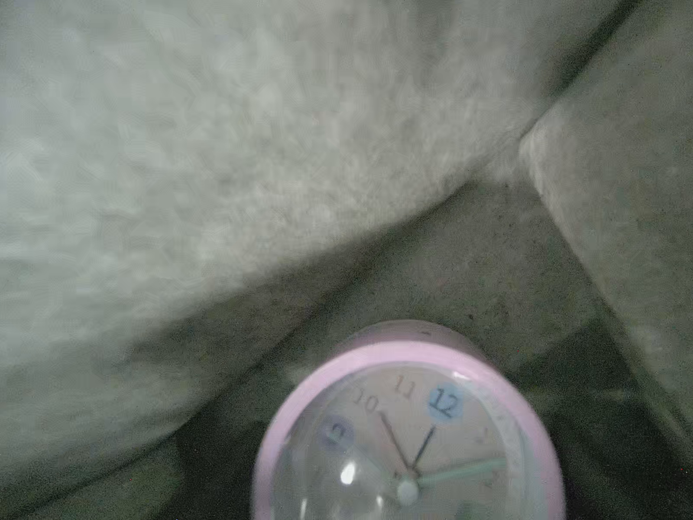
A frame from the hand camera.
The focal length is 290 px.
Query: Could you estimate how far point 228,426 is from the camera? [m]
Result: 0.138 metres
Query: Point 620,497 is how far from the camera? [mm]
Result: 56 millimetres
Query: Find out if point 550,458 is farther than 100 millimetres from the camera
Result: no
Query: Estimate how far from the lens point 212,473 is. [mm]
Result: 74 millimetres
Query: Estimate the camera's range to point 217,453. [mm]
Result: 136 millimetres
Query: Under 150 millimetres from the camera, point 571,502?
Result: yes
